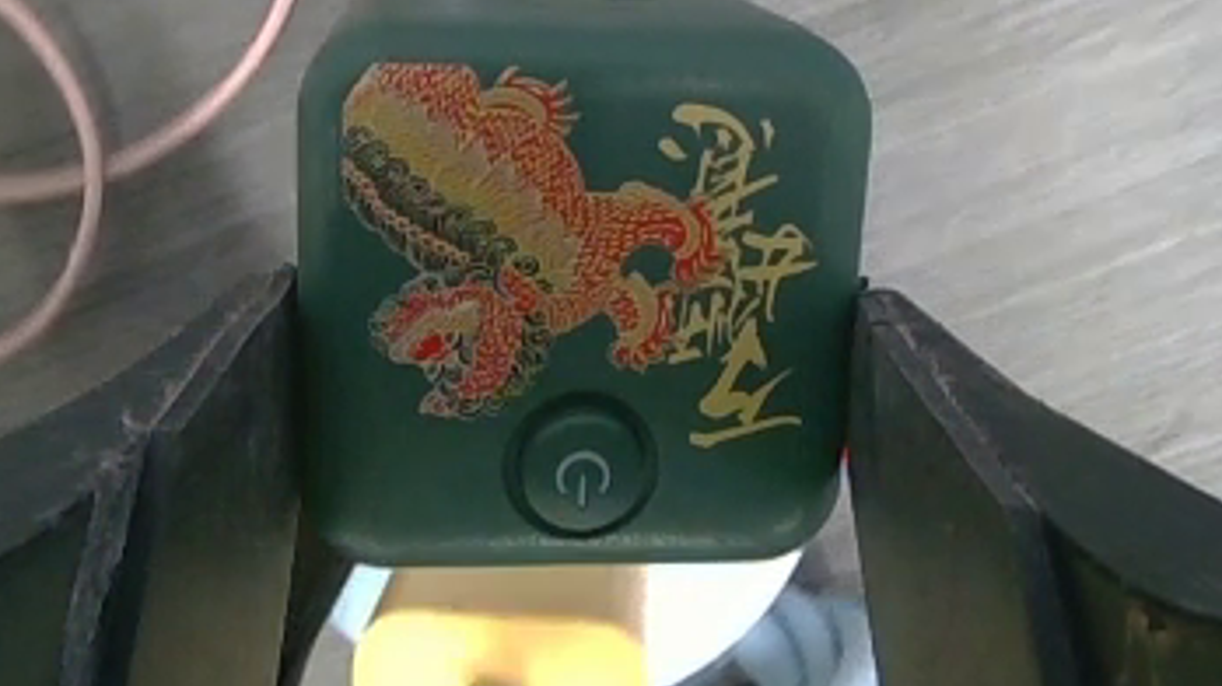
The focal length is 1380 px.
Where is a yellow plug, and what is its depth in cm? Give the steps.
Position in the image: (453, 642)
Edge pixels: (355, 682), (646, 682)
Apparent size = 646 - 355 = 291 px
True size ≈ 4.1 cm
Distance = focal length * true size / apparent size = 1380 * 4.1 / 291 = 19.4 cm
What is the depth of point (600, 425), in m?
0.133
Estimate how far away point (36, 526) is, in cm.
7.9
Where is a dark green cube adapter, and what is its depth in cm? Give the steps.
Position in the image: (579, 257)
Edge pixels: (299, 271), (856, 271)
Apparent size = 856 - 299 = 557 px
True size ≈ 5.4 cm
Distance = focal length * true size / apparent size = 1380 * 5.4 / 557 = 13.4 cm
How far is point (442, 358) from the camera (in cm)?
13.2
